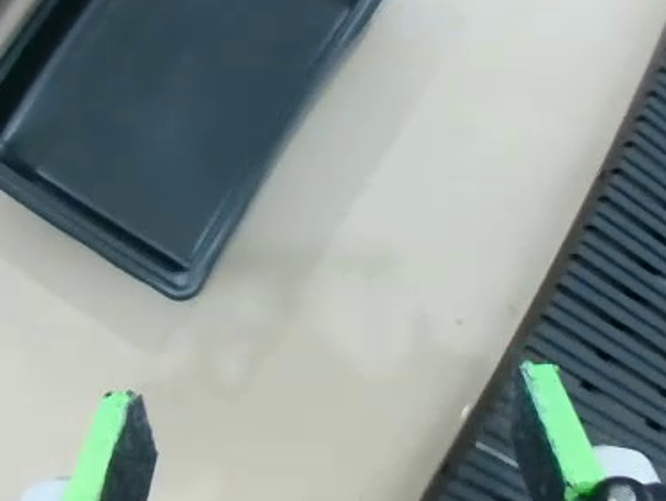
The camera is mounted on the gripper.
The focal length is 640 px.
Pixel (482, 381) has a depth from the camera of 0.29 metres.
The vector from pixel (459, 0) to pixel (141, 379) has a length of 0.24 metres.
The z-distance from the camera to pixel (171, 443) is 0.28 metres.
